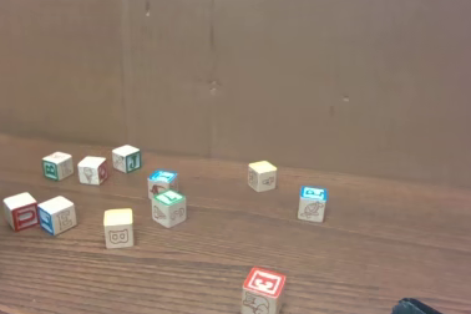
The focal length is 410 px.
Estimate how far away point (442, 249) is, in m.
0.430
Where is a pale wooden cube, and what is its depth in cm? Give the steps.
Pixel: (264, 283)
Opposite edges: (243, 291), (281, 300)
Span in pixels = sqrt((281 - 243)^2 + (300 - 291)^2) = 39 px
Actual span ≈ 3.2 cm
Depth = focal length * actual span / span in pixels = 410 * 3.2 / 39 = 33.6 cm
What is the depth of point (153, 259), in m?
0.415
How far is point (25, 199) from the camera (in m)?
0.464
